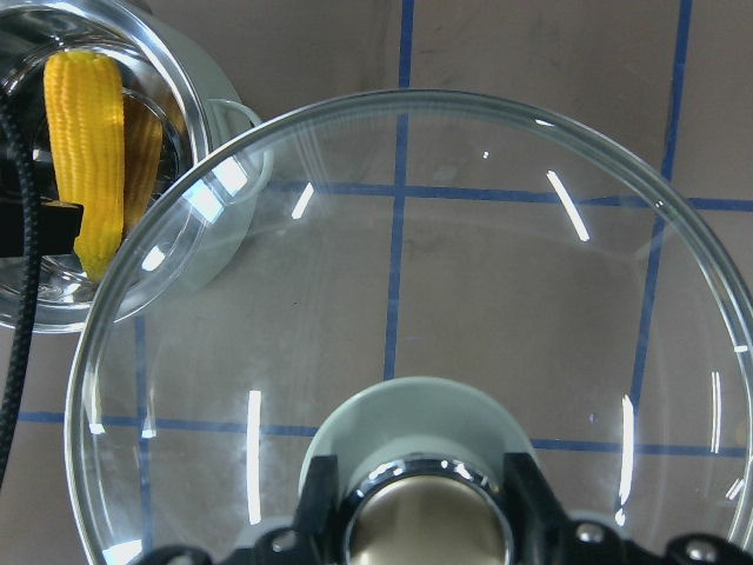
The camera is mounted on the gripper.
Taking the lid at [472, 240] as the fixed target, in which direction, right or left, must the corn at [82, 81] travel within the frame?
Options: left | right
right
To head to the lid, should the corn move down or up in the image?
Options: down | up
down
